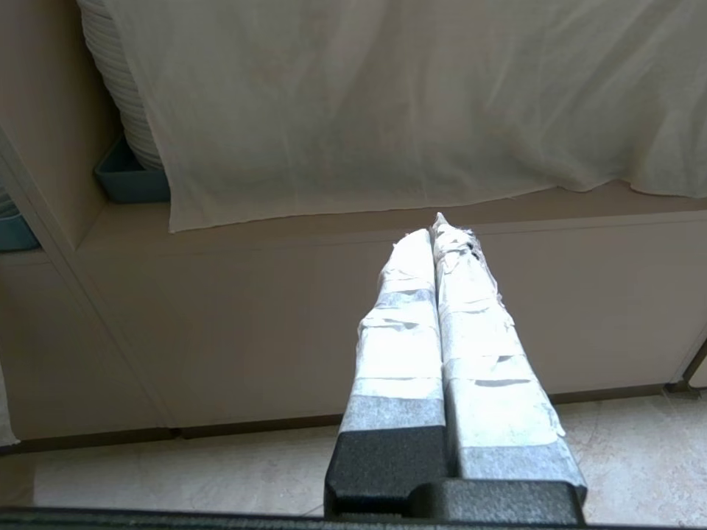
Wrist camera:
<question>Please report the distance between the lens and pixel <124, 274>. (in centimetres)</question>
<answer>56.9 cm</answer>
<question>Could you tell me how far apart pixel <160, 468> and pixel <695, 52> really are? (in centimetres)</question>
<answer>93.3 cm</answer>
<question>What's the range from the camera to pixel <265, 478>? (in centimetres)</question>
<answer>75.3 cm</answer>
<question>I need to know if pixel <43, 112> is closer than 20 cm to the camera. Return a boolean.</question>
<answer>false</answer>
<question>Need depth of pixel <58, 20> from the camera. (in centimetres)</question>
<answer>53.9 cm</answer>
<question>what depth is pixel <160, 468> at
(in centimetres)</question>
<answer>78.2 cm</answer>
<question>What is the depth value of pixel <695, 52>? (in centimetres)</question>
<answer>47.9 cm</answer>
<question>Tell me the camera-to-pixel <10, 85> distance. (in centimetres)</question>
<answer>47.0 cm</answer>
